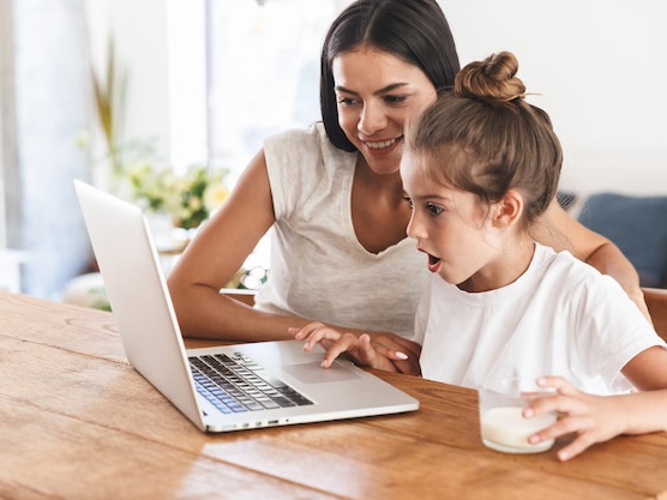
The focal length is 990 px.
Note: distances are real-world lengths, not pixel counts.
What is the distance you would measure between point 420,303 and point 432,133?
348 mm

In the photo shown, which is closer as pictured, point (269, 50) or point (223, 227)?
point (223, 227)

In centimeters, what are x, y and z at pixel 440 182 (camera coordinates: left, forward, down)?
(-16, 148, -10)

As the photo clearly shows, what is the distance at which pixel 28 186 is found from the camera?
518 cm

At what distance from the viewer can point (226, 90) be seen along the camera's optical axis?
19.0 ft

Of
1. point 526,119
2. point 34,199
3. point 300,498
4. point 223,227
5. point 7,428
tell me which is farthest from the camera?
point 34,199

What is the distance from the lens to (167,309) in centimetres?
113

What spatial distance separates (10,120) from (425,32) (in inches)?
151

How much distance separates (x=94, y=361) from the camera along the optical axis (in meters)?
1.51

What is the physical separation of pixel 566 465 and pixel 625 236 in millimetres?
2907

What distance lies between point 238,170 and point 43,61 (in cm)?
125

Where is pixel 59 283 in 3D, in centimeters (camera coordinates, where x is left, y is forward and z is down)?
(150, 539, 18)

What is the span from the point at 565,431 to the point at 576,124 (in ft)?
11.1

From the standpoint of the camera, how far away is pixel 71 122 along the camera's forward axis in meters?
5.34

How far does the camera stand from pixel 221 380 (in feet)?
4.44

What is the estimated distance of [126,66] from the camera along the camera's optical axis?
5444 millimetres

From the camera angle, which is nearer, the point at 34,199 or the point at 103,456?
the point at 103,456

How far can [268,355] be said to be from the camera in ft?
4.92

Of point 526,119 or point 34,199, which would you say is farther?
point 34,199

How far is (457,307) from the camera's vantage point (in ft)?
5.30

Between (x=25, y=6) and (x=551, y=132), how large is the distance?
411cm

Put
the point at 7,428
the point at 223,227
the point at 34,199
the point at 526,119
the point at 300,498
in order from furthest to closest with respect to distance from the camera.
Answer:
the point at 34,199, the point at 223,227, the point at 526,119, the point at 7,428, the point at 300,498

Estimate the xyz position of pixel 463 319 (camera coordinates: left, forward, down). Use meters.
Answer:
(-0.21, 1.60, 0.11)
